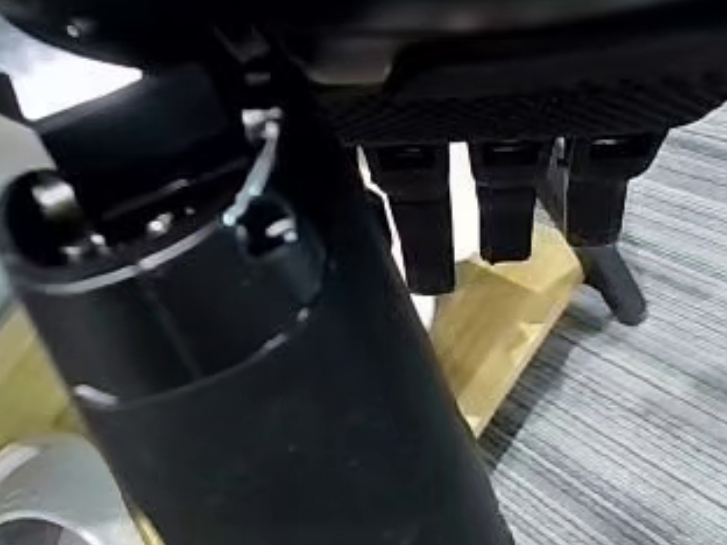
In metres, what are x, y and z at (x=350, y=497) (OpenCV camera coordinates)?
(-0.001, 0.021, 0.063)

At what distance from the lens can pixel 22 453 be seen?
19.29 inches

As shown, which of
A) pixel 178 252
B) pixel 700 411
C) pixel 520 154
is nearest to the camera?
pixel 178 252

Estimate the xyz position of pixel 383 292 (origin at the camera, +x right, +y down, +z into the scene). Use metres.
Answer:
(0.002, 0.002, 0.065)

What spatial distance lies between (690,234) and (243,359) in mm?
709

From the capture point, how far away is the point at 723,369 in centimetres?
60.8

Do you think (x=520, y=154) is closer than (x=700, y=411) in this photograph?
Yes

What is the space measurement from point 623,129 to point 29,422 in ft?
1.749

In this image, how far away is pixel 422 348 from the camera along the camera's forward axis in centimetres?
7.1

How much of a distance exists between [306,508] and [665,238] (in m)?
0.705

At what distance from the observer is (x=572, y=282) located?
632mm

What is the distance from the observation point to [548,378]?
692 millimetres

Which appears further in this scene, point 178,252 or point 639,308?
point 639,308

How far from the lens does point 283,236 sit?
56 millimetres

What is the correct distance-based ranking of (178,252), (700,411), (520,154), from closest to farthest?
(178,252), (520,154), (700,411)

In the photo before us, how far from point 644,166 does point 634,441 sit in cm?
56.2

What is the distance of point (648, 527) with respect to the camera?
58.2cm

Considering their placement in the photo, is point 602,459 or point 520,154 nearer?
point 520,154

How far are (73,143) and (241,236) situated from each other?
0.017 meters

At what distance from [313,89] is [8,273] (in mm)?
29

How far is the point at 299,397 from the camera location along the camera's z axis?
2.33 inches

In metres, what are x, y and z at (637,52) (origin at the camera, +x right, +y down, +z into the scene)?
(0.022, -0.018, 0.056)

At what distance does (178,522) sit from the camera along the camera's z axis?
0.213ft
